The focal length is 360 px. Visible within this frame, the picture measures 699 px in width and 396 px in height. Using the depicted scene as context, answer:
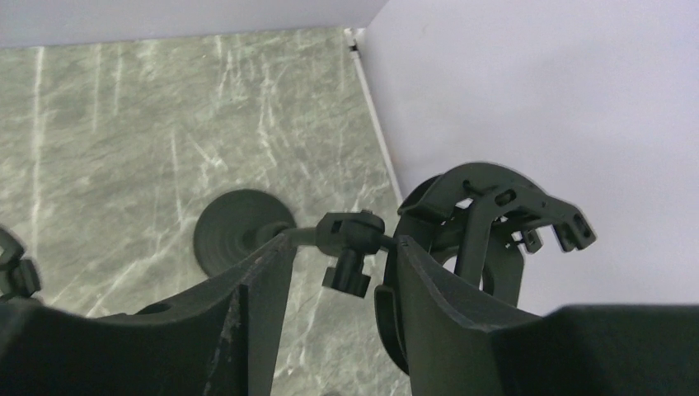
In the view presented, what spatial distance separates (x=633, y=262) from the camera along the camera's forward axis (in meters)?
0.282

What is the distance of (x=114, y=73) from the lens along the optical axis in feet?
1.165

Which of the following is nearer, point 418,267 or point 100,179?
point 418,267

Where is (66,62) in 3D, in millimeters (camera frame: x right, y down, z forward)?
(-278, -128, 339)

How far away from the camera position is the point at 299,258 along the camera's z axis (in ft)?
1.364

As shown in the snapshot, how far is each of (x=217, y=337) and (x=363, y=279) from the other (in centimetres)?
8.3

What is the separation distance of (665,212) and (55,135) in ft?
1.678

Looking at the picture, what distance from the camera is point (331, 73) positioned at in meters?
0.463

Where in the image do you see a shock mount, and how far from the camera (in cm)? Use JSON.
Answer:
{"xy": [494, 210], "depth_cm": 14.3}

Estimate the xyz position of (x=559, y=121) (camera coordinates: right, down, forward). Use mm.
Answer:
(173, -64, 303)

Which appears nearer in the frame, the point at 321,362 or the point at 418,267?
the point at 418,267

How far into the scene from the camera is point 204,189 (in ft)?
1.245

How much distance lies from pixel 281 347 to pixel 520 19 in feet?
1.317

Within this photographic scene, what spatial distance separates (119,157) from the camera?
349mm

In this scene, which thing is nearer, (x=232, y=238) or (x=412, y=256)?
(x=412, y=256)

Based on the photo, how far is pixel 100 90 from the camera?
348mm

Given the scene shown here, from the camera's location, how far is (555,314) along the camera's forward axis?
0.110 feet

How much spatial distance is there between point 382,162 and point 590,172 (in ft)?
0.811
